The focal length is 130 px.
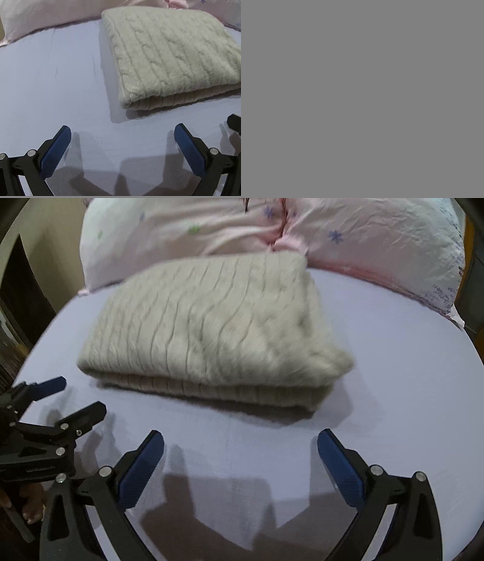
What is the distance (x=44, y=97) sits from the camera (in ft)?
0.458

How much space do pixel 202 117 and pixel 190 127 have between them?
20 millimetres

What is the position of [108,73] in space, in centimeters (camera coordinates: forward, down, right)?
(15.6, -3.1, -1.5)

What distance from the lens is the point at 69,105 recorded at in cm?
13.4

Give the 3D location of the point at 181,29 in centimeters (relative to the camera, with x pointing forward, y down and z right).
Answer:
(11.6, -7.8, 7.1)

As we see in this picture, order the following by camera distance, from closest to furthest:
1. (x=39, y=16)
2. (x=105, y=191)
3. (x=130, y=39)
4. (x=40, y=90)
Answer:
1. (x=105, y=191)
2. (x=130, y=39)
3. (x=40, y=90)
4. (x=39, y=16)

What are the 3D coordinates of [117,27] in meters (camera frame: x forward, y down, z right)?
(0.123, -0.078, -0.003)

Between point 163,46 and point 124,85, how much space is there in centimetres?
5.5

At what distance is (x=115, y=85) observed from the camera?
0.145 metres

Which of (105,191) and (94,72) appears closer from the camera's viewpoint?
(105,191)

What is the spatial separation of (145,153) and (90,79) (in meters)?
0.106

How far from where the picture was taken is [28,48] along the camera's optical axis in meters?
0.210

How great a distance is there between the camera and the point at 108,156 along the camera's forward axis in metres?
0.105

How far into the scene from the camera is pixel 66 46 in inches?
7.65

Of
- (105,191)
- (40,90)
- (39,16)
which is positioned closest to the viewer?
(105,191)

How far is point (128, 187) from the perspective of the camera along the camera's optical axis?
8.9 centimetres

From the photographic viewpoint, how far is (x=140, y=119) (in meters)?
0.123

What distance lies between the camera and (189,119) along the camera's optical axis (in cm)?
11.8

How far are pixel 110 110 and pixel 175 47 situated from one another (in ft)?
0.298

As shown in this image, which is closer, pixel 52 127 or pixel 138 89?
pixel 138 89

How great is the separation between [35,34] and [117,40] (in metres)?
0.284

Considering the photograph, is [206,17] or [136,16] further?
[206,17]

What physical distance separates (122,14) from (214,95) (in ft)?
0.534
